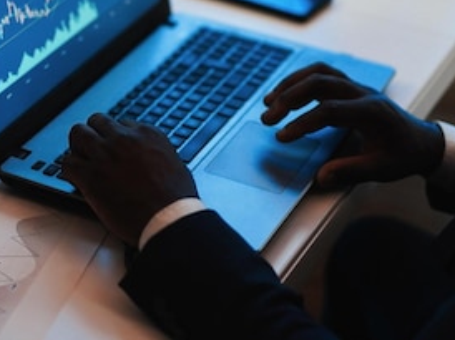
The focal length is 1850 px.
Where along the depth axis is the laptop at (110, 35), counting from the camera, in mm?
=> 1508mm
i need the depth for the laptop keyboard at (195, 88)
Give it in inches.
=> 58.5in
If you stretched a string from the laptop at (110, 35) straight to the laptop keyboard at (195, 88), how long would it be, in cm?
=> 8.3cm
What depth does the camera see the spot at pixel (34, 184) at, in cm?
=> 136.2cm
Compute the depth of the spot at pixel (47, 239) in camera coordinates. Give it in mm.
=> 1335mm
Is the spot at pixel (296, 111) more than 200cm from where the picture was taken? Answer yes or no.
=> No
